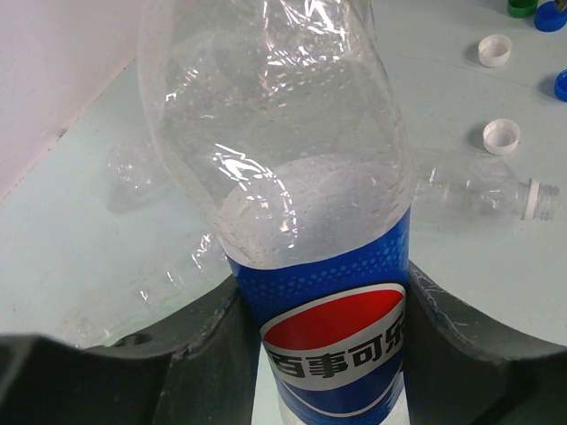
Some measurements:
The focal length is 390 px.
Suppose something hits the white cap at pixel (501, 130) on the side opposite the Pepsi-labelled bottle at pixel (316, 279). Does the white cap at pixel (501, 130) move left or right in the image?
left
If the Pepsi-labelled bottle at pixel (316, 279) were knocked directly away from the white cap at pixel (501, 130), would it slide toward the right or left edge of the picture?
left
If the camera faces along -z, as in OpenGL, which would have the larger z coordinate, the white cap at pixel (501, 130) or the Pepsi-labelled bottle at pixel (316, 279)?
the Pepsi-labelled bottle
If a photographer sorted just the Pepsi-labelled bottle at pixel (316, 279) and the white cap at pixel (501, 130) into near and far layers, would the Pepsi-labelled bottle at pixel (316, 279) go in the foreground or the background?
the foreground
